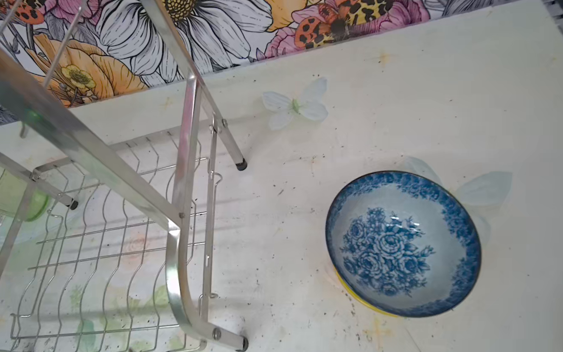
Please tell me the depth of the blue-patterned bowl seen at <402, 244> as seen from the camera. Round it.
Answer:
Approx. 28 cm
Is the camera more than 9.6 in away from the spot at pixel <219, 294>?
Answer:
Yes
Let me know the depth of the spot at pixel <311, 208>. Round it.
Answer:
Approx. 36 cm
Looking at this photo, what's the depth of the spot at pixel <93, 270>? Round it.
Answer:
Approx. 38 cm
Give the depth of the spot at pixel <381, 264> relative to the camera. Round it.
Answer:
Approx. 28 cm
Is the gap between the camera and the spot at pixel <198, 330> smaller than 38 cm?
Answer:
Yes
